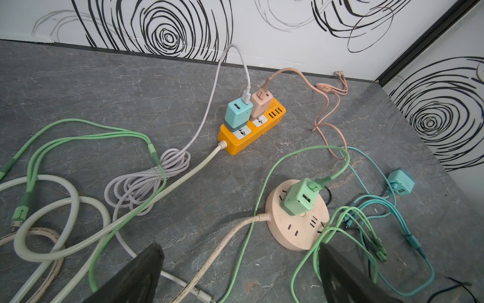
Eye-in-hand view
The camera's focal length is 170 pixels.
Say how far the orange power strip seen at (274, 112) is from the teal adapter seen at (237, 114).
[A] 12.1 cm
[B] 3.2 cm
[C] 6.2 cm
A
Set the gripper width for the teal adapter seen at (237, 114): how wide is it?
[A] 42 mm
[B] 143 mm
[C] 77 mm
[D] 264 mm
A
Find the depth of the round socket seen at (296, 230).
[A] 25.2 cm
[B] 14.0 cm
A
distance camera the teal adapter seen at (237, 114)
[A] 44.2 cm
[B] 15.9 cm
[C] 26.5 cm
C
